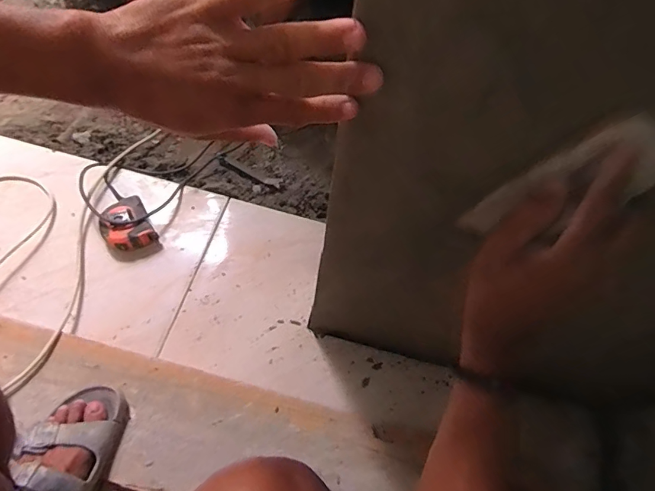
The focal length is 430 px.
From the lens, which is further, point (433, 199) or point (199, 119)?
point (433, 199)

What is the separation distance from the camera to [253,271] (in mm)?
772

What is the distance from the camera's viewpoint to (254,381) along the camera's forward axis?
68.8 cm

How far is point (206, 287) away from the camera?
29.63 inches

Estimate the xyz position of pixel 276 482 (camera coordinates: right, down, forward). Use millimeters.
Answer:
(-32, 148, 269)

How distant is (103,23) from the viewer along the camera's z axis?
0.240m

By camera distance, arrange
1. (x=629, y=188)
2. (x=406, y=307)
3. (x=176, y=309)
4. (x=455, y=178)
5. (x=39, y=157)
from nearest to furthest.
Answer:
(x=629, y=188) < (x=455, y=178) < (x=406, y=307) < (x=176, y=309) < (x=39, y=157)

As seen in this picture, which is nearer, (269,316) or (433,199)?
(433,199)

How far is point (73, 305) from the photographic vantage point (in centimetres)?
71.3

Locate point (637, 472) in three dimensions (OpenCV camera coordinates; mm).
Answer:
(444, 325, 617)

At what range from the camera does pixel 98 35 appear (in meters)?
0.240

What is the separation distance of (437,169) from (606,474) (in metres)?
0.610

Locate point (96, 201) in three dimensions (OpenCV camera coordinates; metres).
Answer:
(-0.431, -0.082, 0.805)

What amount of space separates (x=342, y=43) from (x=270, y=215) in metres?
0.617

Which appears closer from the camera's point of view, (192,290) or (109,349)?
(109,349)

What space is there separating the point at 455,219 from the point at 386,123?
11.1 cm

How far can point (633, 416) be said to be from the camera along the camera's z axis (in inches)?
25.59

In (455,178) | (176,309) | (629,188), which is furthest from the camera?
(176,309)

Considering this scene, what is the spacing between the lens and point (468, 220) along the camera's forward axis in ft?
1.174

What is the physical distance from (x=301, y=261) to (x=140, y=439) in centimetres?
37.3

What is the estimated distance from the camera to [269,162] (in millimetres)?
949

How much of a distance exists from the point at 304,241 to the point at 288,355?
0.214m

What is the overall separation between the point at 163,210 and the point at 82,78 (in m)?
0.580
